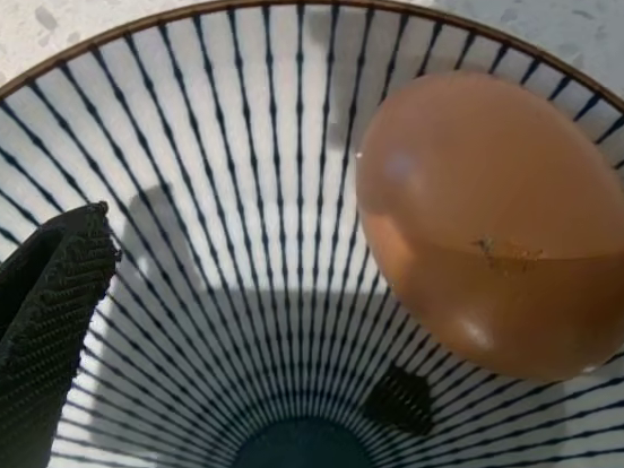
Of pixel column 436, row 416 and the single pinkish-brown egg at column 501, row 221, the more remote from the camera is pixel column 436, row 416.
Of the blue-striped bowl at column 230, row 97 and pixel column 508, row 144, the more remote from the camera is the blue-striped bowl at column 230, row 97.
Of pixel column 224, row 270 and pixel column 106, row 260, the more remote from the camera is pixel column 224, row 270.
